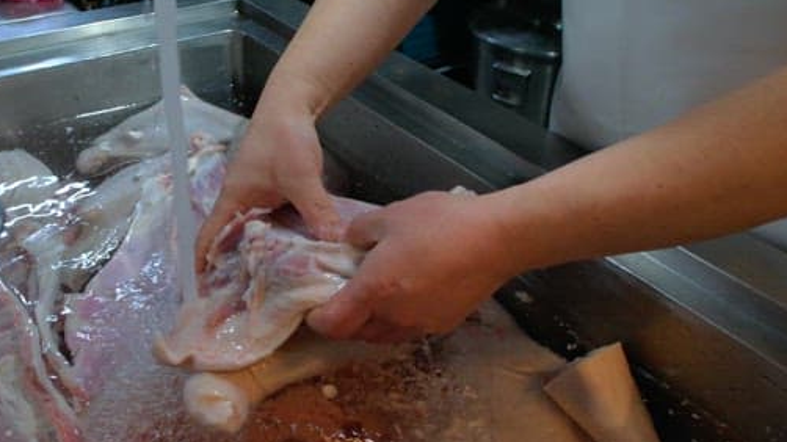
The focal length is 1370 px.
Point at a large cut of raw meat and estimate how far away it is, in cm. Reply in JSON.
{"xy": [259, 289], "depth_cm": 109.6}
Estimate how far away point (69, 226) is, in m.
1.294
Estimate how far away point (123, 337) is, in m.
1.144
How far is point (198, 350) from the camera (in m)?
1.076
